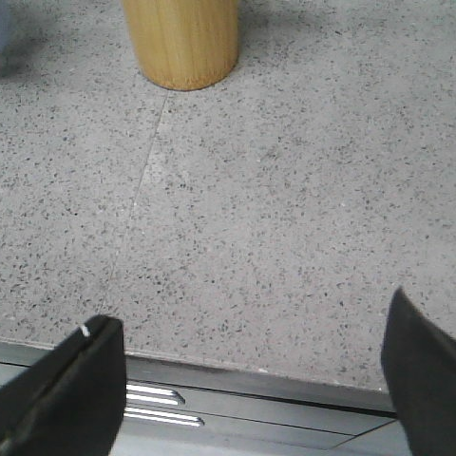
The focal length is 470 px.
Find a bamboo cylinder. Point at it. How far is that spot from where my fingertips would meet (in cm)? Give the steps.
Where the fingertips would meet: at (254, 345), depth ~ 11.7 cm
Bamboo cylinder: at (184, 40), depth ~ 31.3 cm
Forward = object depth - fingertip depth = 31.3 - 11.7 = 19.6 cm
Right of the fingertips ~ -4.1 cm
Down from the fingertips ~ -14.9 cm
Straight-line distance = sqrt(forward**2 + right**2 + down**2) = sqrt(19.6**2 + (-4.1)**2 + (-14.9)**2) = 25.0 cm
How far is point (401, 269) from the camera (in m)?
0.280
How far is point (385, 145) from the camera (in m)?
0.325
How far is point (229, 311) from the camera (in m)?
0.269
